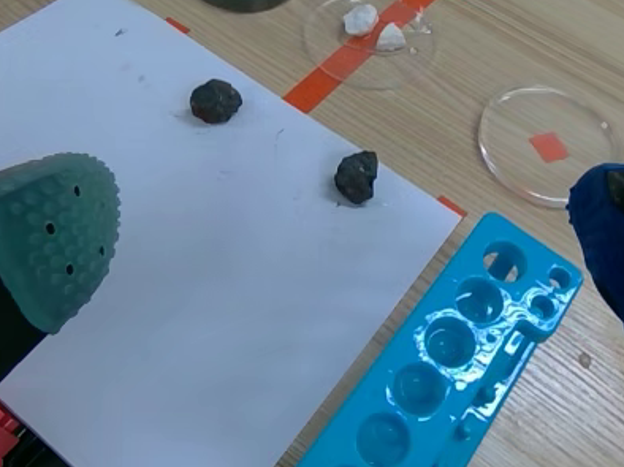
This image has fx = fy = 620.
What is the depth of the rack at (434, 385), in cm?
22.7
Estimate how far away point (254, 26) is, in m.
0.419
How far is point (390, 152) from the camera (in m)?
0.376
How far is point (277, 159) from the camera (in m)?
0.361
